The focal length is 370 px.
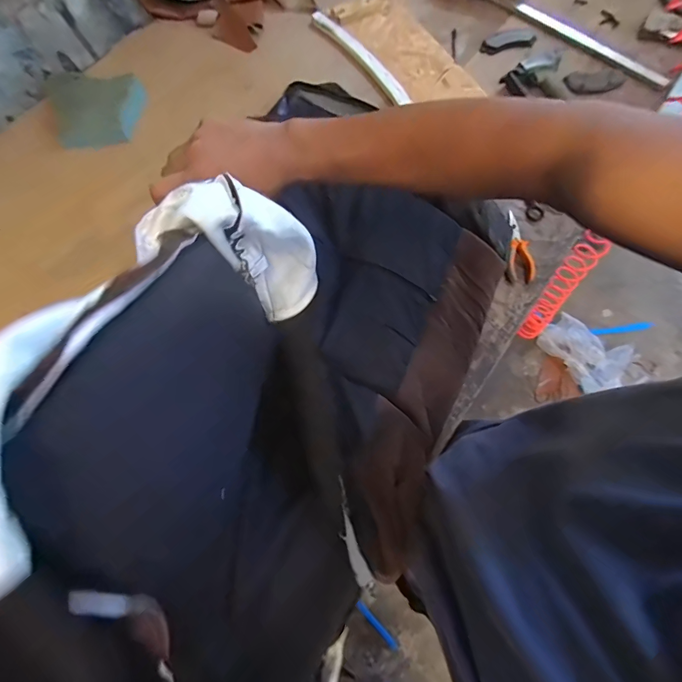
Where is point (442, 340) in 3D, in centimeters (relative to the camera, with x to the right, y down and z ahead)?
(17.6, -0.1, 63.1)

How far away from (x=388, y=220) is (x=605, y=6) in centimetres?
98.9

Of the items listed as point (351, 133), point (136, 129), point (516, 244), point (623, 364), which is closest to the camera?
point (351, 133)

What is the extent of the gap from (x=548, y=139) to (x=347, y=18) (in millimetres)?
1047

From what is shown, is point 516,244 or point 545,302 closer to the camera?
point 516,244

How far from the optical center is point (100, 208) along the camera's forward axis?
91.0cm

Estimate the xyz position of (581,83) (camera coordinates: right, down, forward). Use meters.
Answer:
(0.578, -0.619, 0.880)

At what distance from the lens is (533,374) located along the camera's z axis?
1.593 metres

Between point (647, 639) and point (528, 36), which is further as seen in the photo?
point (528, 36)

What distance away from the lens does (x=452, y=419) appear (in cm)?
63.9

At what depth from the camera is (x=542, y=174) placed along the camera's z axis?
0.270 metres

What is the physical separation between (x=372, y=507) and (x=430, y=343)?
0.950ft

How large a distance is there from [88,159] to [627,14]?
56.44 inches

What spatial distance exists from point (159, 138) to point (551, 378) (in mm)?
1615

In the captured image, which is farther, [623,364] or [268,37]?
[623,364]

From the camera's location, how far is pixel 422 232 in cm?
64.3

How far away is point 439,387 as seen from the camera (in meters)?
0.600

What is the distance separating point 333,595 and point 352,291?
1.600 feet

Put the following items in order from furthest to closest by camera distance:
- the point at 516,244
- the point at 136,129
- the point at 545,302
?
the point at 545,302
the point at 136,129
the point at 516,244

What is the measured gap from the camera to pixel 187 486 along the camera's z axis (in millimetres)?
246

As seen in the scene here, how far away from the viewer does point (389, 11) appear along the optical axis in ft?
3.296

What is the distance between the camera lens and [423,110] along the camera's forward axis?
31.0 centimetres

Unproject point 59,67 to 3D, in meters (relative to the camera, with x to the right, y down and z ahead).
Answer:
(-0.719, -0.697, 0.934)
